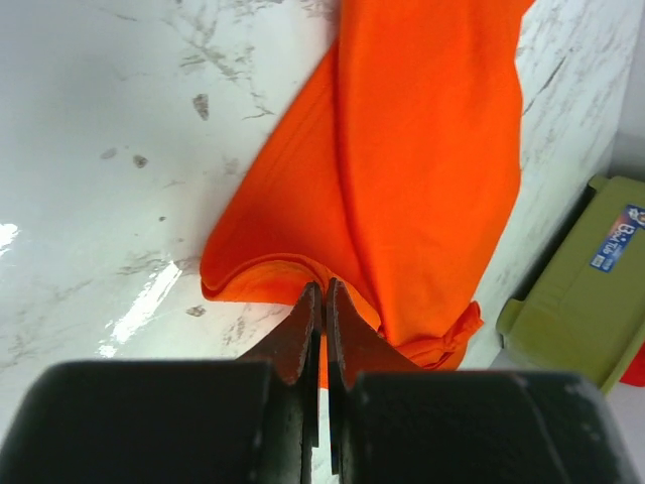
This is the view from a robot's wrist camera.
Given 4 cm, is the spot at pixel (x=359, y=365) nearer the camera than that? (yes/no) No
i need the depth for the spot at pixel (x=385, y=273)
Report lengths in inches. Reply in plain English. From where the picture was taken, the spot at pixel (x=385, y=273) is about 11.4 in away.
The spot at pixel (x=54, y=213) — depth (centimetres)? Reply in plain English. The depth of the spot at pixel (x=54, y=213) is 14.3 cm.
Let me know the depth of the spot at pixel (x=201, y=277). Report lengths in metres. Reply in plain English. The camera is separated from the spot at pixel (x=201, y=277) by 0.194 m.
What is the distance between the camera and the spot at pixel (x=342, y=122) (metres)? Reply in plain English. Along the camera's viewing axis, the spot at pixel (x=342, y=122) is 0.209 m out.
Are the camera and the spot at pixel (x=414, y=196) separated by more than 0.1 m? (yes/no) Yes
